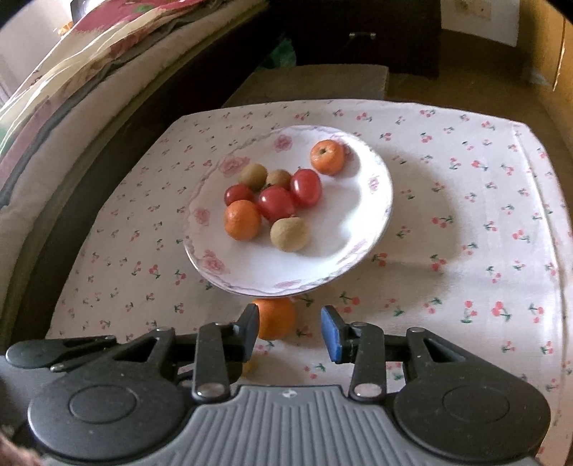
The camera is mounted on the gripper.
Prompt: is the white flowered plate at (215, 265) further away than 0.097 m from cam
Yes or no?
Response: yes

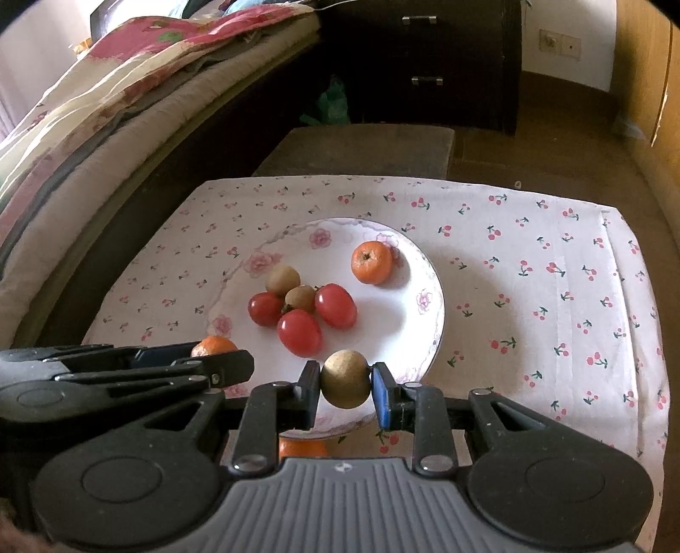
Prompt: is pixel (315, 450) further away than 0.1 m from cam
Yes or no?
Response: yes

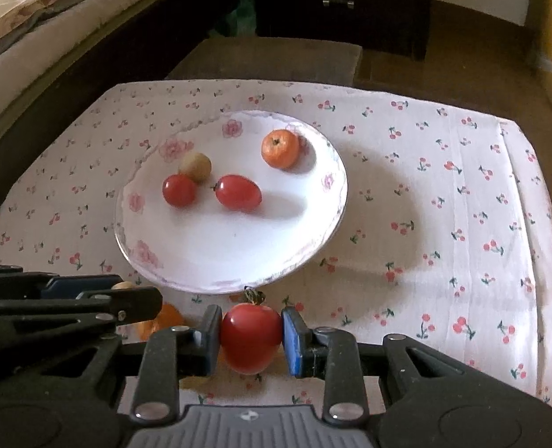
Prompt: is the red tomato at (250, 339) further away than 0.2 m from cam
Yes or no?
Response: no

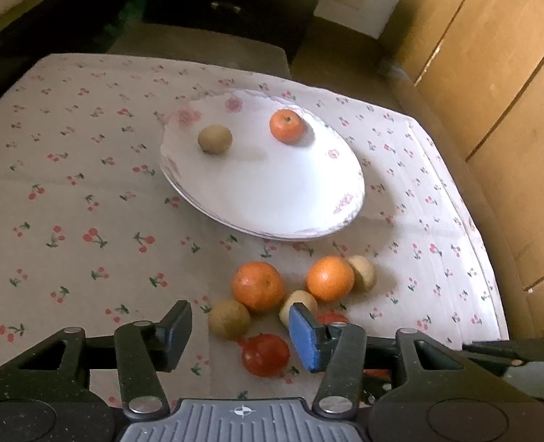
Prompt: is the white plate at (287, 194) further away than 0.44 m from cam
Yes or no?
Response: no

